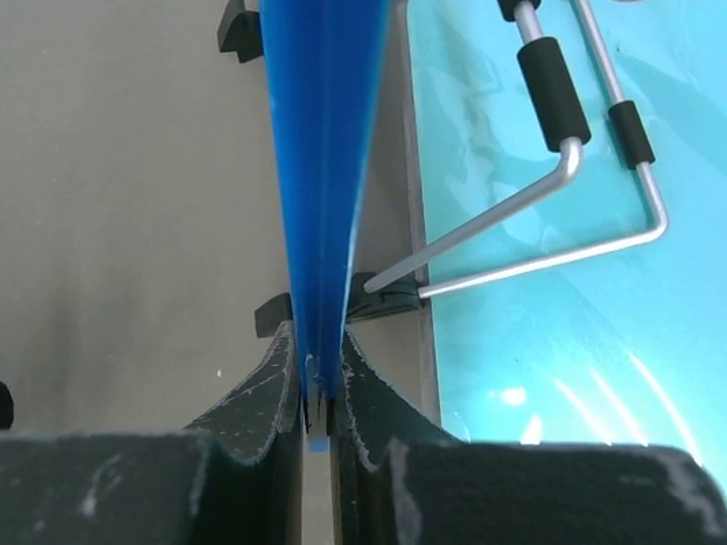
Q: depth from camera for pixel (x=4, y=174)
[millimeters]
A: 319
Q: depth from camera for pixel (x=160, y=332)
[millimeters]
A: 276
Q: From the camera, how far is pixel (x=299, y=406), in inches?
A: 3.7
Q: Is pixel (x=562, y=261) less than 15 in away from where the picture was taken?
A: Yes.
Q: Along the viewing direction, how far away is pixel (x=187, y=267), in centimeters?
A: 27.6
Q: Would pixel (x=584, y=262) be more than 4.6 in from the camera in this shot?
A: Yes.
